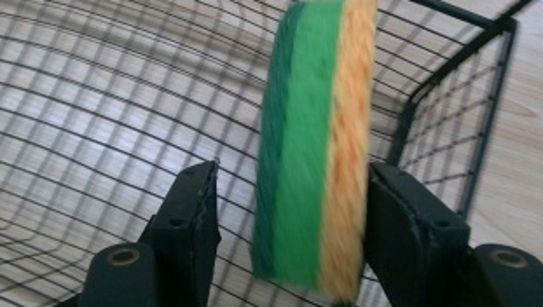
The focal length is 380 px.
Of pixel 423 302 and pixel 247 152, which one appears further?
pixel 247 152

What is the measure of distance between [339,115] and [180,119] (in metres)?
0.128

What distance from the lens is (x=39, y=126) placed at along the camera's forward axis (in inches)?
7.44

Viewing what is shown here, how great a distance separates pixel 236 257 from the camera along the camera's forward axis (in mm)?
179

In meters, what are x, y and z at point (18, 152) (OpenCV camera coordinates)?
(-0.127, -0.001, 0.185)

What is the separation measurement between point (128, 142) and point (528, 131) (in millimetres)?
206

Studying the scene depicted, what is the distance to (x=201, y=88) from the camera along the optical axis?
0.649 feet

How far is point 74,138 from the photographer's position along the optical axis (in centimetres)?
18.8

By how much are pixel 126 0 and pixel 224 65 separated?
6.6cm

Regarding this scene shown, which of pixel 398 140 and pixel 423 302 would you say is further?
pixel 398 140

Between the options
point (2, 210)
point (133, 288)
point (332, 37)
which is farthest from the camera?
point (2, 210)

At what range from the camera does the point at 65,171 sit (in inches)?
7.25

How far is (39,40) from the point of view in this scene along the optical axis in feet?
0.656

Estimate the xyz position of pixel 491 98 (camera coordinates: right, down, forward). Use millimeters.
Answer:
(69, -17, 121)

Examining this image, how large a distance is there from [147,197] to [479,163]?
141 mm

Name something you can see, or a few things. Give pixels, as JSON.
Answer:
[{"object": "green-and-yellow sponge", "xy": [313, 142]}]

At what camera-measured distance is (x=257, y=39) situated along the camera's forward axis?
20.5cm

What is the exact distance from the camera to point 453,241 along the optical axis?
0.068m
